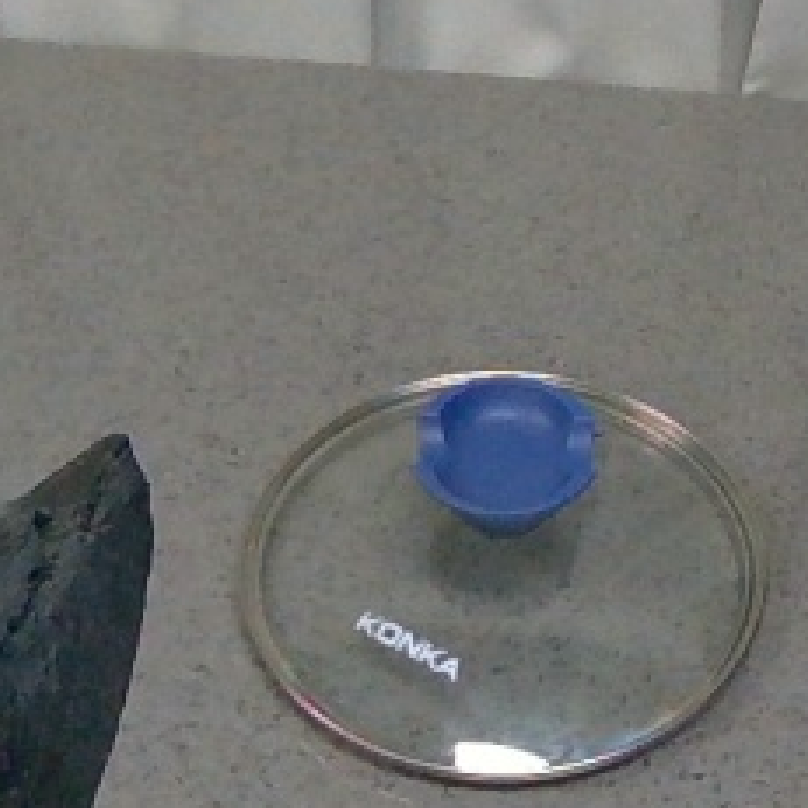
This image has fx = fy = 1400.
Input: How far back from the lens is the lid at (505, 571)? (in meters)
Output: 0.459 m
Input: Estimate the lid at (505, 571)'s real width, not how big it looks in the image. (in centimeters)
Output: 16.8 cm
